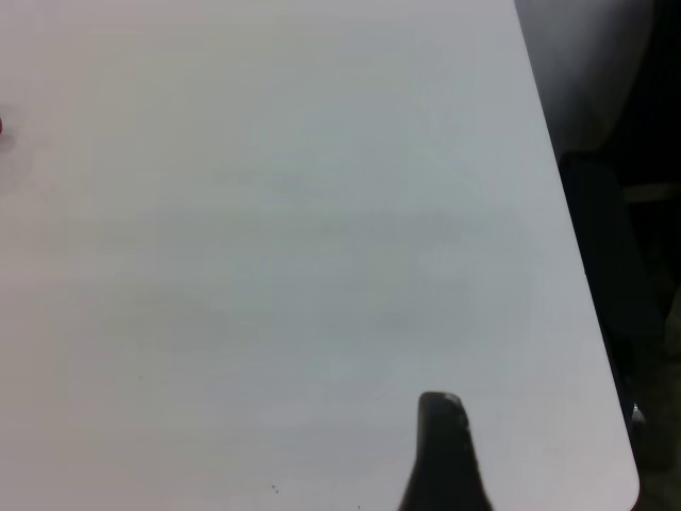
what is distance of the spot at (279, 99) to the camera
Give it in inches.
24.5

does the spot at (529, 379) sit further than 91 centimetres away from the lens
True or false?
False

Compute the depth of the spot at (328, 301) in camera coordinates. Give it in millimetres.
517

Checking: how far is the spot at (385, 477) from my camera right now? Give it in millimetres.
450

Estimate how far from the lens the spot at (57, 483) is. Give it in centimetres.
44.3

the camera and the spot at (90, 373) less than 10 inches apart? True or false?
False

